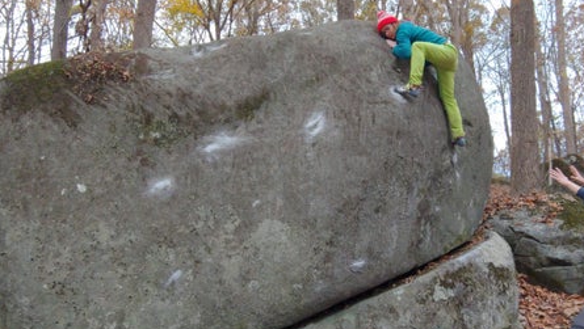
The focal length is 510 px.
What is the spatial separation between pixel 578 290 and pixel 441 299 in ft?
10.5

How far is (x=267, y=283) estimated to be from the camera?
14.6ft

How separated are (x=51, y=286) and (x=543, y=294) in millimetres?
6129

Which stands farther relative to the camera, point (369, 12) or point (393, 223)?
point (369, 12)

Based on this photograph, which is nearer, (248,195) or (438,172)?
(248,195)

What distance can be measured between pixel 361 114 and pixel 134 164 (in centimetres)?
224

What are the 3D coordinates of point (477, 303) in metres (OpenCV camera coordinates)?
(1.94, 1.46, 5.18)

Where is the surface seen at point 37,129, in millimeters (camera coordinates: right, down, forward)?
(-2017, -280, 4165)

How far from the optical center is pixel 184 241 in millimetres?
4314

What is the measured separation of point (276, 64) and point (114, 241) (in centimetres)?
224

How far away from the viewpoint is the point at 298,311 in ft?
14.8

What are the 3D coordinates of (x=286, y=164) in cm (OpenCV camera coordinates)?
(-4, 0, 475)

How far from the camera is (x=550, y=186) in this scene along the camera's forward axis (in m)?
12.6

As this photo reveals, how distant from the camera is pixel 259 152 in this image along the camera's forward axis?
15.5 ft

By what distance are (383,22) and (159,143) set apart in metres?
2.82

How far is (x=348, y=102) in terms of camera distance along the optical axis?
202 inches

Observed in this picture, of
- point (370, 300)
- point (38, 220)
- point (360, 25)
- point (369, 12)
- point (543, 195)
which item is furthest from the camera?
point (369, 12)

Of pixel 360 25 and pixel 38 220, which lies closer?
pixel 38 220

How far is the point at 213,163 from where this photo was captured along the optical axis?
4562mm

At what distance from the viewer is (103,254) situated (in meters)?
4.07

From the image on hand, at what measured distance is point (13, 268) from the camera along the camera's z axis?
3.87 meters

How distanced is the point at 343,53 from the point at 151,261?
9.26 feet

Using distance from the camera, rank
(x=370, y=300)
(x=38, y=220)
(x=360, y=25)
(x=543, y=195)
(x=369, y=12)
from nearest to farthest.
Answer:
(x=38, y=220)
(x=370, y=300)
(x=360, y=25)
(x=543, y=195)
(x=369, y=12)
